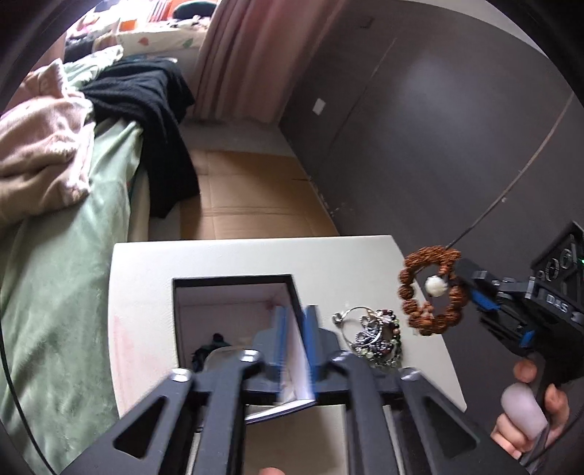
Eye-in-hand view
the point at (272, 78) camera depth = 1.086 m
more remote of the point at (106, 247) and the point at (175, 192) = the point at (175, 192)
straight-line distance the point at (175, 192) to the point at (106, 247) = 0.589 m
